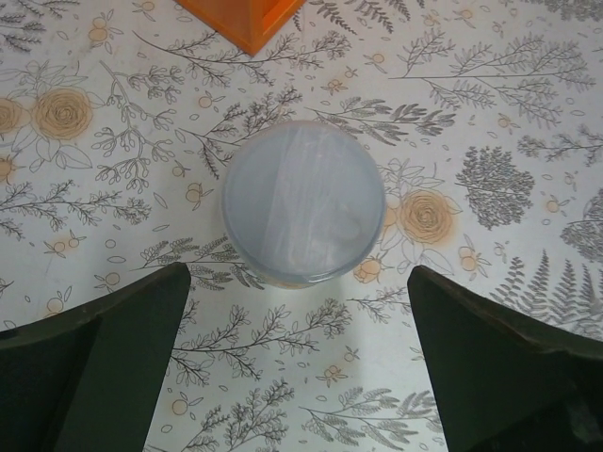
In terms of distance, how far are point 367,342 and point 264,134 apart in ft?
0.487

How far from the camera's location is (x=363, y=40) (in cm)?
28.0

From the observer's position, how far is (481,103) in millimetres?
278

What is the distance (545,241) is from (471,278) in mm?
64

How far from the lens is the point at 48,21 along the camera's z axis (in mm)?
260

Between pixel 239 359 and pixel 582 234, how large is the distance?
258 mm

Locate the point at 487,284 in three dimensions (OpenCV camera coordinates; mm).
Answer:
(126, 37, 251)

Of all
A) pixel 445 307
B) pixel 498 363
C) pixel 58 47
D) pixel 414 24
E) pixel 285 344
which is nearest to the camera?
pixel 498 363

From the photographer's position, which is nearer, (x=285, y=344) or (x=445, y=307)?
(x=445, y=307)

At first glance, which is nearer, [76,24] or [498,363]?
[498,363]

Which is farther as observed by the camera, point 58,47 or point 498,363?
point 58,47

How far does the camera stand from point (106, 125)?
0.818 ft

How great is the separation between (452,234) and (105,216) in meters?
0.235

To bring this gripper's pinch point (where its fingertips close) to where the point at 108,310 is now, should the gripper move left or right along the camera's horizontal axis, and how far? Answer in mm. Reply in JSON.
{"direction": "left", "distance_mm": 48}

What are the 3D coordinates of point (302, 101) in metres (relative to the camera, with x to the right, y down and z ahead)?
(-0.001, -0.094, 0.266)

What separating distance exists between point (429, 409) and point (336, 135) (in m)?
0.182

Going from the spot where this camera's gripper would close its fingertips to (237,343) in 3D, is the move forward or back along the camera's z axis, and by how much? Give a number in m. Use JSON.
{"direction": "forward", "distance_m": 0.080}

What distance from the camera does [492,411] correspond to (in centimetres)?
8.5

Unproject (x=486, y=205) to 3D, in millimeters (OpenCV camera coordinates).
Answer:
(131, -18, 262)

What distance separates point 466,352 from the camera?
0.324 ft

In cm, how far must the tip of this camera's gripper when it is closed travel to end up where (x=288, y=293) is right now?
9.2

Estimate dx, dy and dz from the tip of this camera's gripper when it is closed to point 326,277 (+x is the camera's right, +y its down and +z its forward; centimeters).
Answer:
(1.4, 0.1, 0.9)

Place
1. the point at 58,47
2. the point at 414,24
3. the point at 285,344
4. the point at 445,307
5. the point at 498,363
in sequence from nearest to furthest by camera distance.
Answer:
the point at 498,363, the point at 445,307, the point at 285,344, the point at 58,47, the point at 414,24

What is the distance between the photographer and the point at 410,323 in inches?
9.49

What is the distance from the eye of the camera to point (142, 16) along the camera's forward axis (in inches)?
10.55

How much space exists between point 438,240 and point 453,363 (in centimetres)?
15.8

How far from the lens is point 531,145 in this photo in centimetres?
27.5
